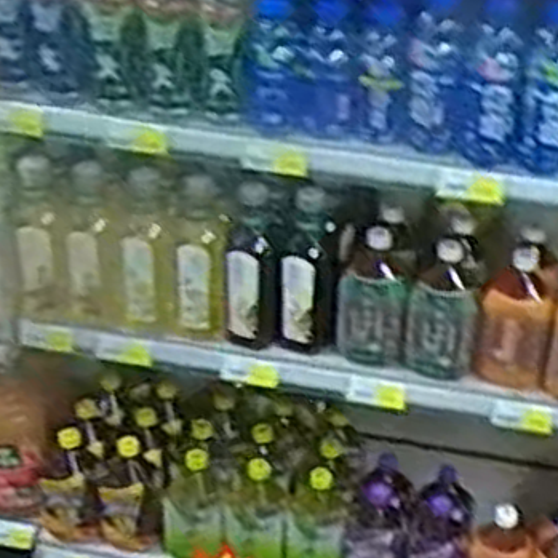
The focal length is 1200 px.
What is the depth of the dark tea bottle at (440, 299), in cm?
168.3
